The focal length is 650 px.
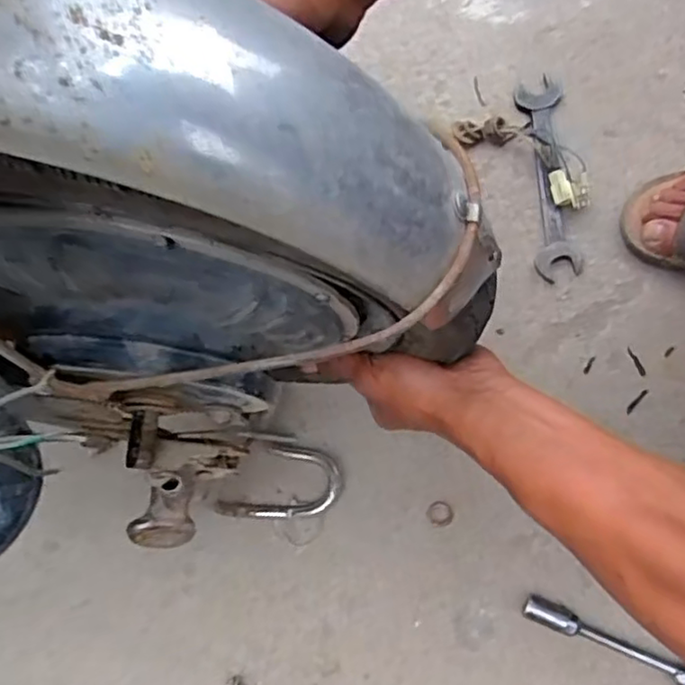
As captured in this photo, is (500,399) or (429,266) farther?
(500,399)

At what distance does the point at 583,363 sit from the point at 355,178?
397 mm

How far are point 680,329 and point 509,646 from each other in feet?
1.05

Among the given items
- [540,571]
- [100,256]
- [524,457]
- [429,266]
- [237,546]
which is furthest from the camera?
[237,546]

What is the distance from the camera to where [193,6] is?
0.21 m

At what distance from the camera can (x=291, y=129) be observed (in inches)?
8.56

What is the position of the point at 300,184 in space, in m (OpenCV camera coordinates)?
(-0.011, -0.050, 0.222)

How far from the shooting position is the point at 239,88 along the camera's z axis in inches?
8.30

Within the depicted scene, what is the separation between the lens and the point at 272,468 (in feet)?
1.90

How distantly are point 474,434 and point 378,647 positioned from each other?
249 mm

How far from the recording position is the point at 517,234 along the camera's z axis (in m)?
0.61

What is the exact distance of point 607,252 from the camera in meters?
0.58

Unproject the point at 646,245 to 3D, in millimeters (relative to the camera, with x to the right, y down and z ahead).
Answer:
(281, -90, 565)

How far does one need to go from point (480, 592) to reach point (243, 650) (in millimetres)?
201

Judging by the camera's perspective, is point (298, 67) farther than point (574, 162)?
No

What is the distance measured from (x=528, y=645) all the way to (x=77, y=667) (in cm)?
36.7

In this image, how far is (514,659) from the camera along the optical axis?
49.1 cm

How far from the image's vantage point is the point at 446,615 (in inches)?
20.25

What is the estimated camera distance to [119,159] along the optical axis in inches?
8.18

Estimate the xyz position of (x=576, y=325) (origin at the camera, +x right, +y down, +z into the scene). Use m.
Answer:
(0.217, -0.016, 0.572)

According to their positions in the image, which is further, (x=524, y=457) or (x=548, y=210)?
(x=548, y=210)

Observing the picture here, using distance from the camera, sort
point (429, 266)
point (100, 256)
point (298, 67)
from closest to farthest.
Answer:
point (298, 67) < point (429, 266) < point (100, 256)

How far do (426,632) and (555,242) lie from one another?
368 millimetres
